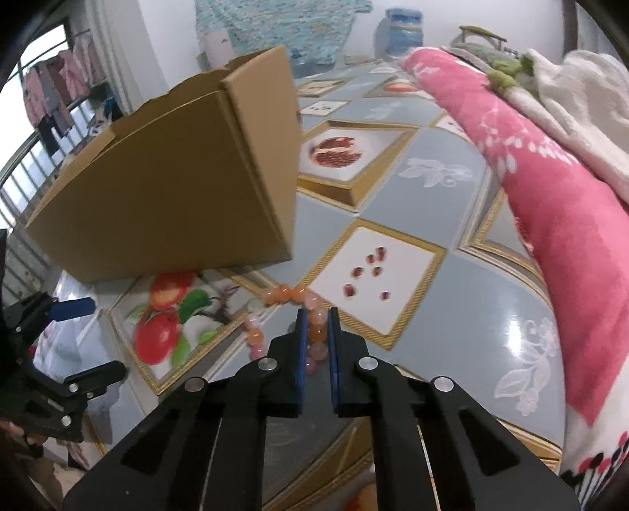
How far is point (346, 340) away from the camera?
9.6 centimetres

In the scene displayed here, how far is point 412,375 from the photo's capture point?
12.0cm

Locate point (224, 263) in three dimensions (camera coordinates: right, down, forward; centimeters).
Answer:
(-7.5, 0.4, 17.9)

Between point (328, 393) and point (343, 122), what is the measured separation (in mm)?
317

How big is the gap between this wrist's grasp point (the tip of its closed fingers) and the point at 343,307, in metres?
0.03

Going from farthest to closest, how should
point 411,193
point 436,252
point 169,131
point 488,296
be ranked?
point 411,193
point 436,252
point 488,296
point 169,131

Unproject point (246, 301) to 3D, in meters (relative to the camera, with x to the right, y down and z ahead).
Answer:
(-0.054, 0.032, 0.171)

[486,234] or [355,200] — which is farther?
[355,200]

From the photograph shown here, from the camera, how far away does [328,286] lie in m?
0.17

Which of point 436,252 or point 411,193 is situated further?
point 411,193

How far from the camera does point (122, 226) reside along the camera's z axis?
0.13 metres

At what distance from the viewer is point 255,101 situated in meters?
0.11

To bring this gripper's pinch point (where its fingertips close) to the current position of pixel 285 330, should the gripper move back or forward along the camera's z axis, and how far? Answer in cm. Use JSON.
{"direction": "forward", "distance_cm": 2.5}

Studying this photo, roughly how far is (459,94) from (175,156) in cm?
41.7

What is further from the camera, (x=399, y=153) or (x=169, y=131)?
(x=399, y=153)

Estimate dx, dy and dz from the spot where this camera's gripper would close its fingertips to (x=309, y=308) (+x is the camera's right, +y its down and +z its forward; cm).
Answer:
(-0.8, -0.4, 2.6)

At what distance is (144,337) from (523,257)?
1.045 ft

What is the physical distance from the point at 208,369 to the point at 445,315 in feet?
0.53

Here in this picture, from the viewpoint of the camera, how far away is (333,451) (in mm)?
106

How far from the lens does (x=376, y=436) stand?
51 millimetres

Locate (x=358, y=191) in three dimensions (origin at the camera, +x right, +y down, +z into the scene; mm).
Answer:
(34, -60, 211)

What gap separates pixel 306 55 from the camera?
1.26 meters

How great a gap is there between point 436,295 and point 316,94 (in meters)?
0.44

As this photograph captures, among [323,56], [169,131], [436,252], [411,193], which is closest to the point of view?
[169,131]

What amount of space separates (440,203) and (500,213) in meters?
0.06

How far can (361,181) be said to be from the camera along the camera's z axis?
0.22 m

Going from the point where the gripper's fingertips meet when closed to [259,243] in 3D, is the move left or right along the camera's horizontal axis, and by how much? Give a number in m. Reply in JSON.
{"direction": "left", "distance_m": 0.042}
